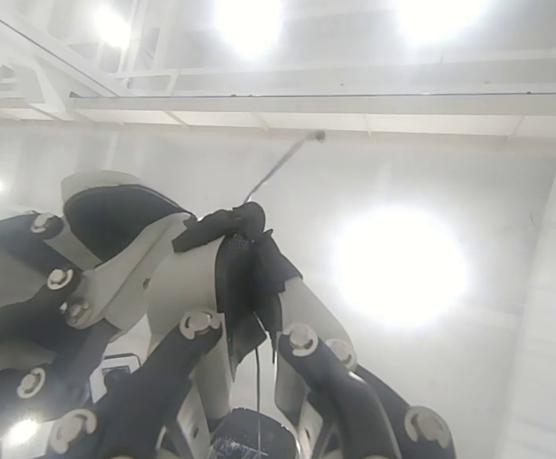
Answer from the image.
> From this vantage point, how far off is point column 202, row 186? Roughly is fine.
4.3 m.
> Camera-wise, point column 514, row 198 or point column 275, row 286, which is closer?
Point column 275, row 286.
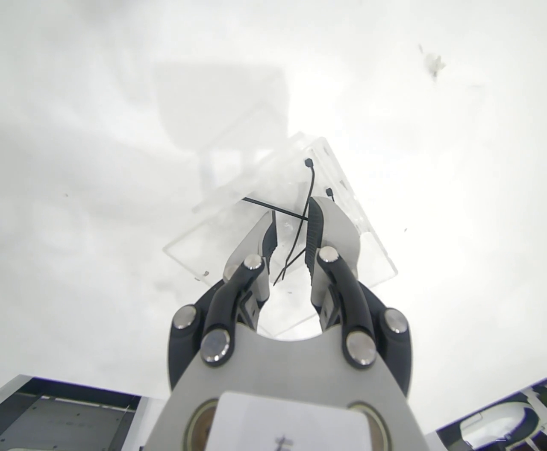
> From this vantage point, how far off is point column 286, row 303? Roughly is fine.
0.2 m.
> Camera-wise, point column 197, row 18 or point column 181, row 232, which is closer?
Point column 197, row 18.
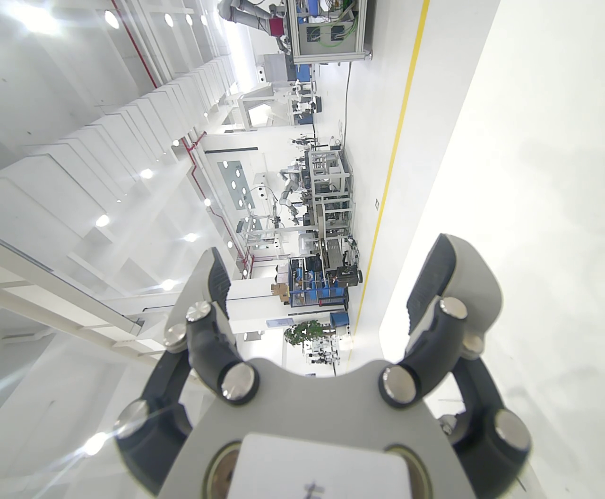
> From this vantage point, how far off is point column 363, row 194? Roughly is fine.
3.5 m.
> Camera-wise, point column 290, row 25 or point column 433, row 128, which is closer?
Point column 433, row 128.
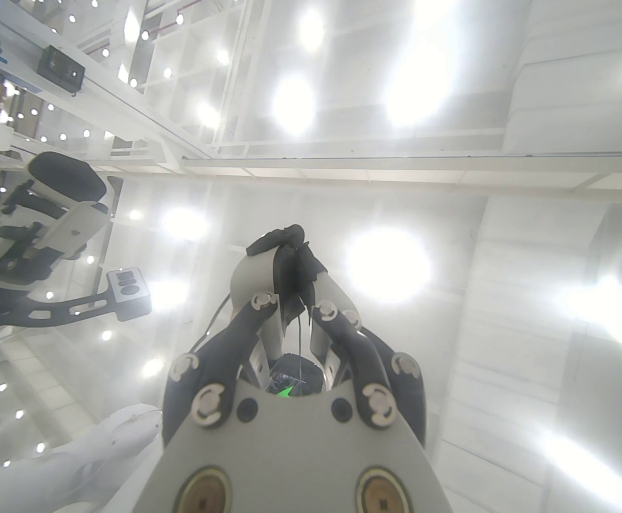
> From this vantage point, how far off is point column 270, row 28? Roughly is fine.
3.8 m.
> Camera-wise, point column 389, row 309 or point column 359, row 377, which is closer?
Point column 359, row 377.
